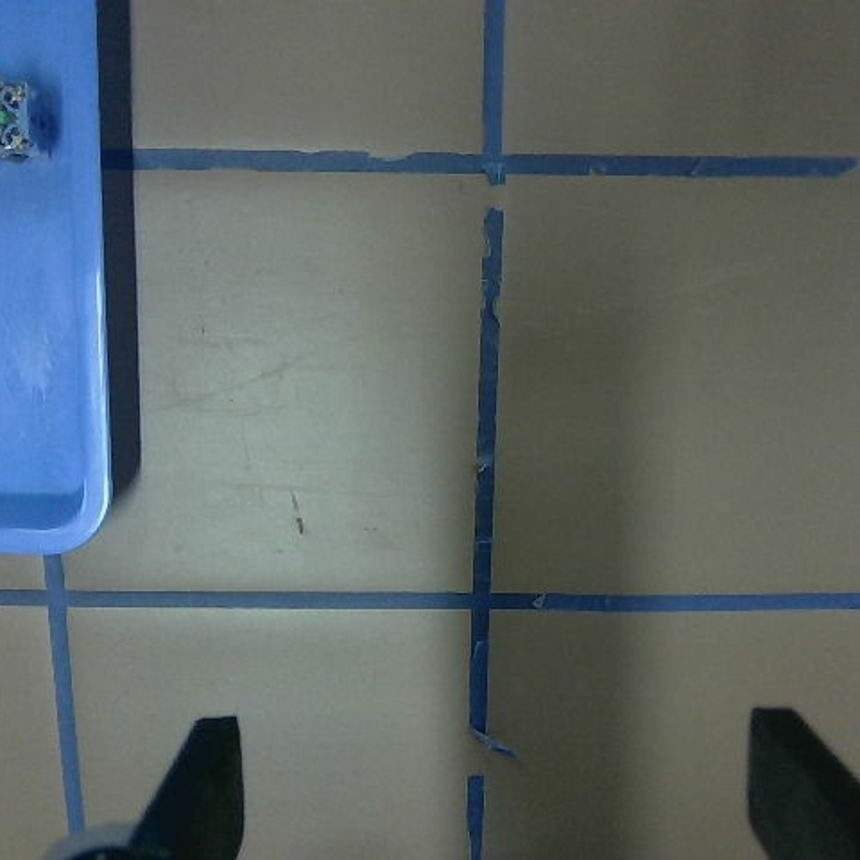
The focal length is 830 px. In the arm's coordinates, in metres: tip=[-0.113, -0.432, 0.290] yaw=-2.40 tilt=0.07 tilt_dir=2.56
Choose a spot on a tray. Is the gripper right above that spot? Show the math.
Tray: pixel (6, 396)
Going straight down, the gripper lands at: (441, 442)
Offset right in the image ≈ -0.231 m
Offset up in the image ≈ 0.032 m
Image right, in the arm's axes = (cos(yaw), sin(yaw)) = (cos(-2.40), sin(-2.40)) = (-0.737, -0.675)
Image up, in the arm's axes = (-sin(yaw), cos(yaw)) = (0.675, -0.737)
Move = offset right × image right + offset up × image up = -0.231 × (-0.737, -0.675) + 0.032 × (0.675, -0.737) = (0.192, 0.132) m
Target = tip + move = (-0.113, -0.432) + (0.192, 0.132) = (0.079, -0.300) m
Length of the move = √(0.192² + 0.132²) = 0.233 m
Lined up (within 0.02 m)? 0.233 ≥ 0.02, so no
